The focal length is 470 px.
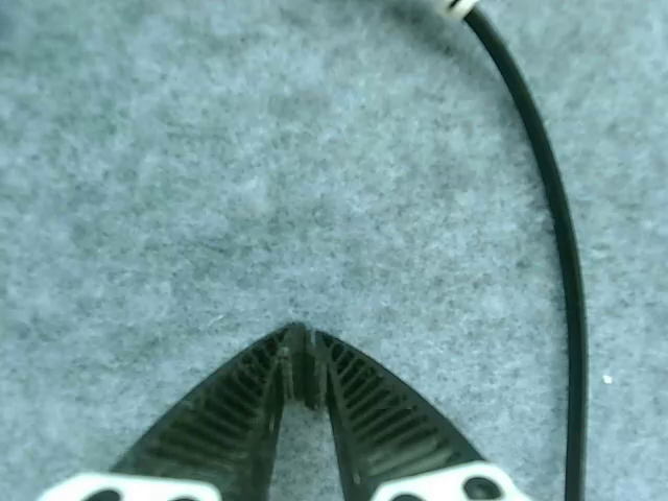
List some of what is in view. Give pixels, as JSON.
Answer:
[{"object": "black cable", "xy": [564, 220]}]

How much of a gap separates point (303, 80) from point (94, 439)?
101mm

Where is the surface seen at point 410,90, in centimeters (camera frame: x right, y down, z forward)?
(1.5, -3.7, 10.8)

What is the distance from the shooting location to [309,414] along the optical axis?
120 millimetres

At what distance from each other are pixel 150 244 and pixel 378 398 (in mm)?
63

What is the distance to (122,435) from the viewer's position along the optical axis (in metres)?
0.118

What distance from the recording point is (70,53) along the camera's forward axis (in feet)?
0.341

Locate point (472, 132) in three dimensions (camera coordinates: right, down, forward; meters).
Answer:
(0.030, -0.028, 0.111)

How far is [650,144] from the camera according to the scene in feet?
0.369

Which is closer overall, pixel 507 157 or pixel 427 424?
pixel 427 424

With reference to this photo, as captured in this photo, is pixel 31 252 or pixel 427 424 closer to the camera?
pixel 427 424

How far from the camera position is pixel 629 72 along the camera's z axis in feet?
0.360

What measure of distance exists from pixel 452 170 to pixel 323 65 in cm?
3.9

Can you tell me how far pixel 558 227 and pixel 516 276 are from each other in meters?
0.015

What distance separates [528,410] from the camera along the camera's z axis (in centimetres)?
12.3

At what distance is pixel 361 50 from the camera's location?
10.7cm

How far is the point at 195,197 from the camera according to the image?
11.0cm
